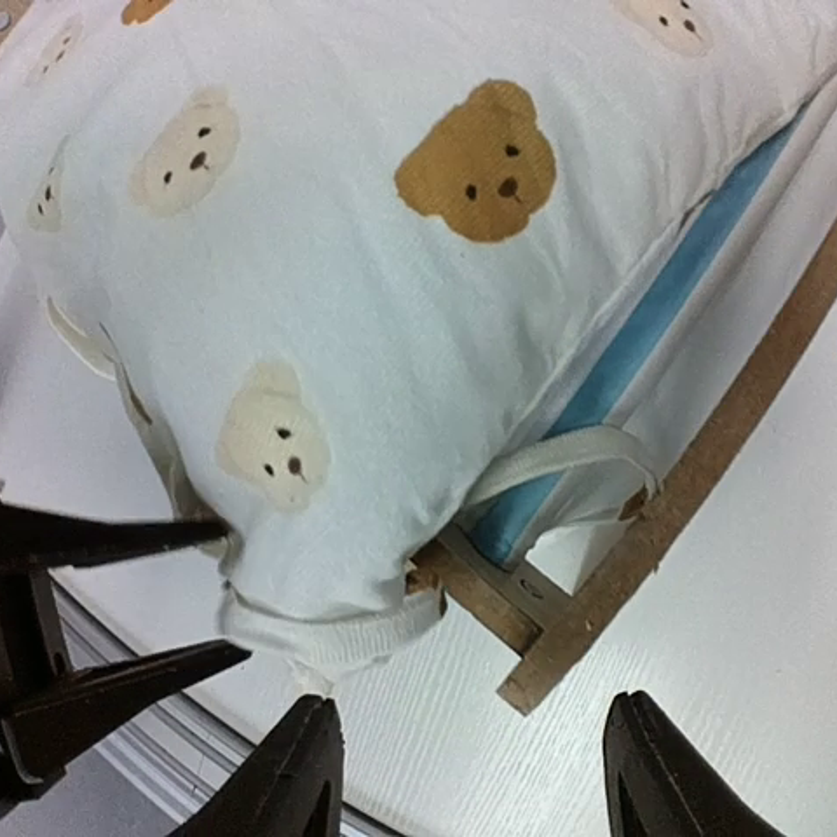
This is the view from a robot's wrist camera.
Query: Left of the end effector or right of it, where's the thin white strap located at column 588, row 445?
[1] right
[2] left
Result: 1
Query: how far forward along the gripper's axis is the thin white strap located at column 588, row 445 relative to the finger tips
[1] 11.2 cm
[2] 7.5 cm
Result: 1
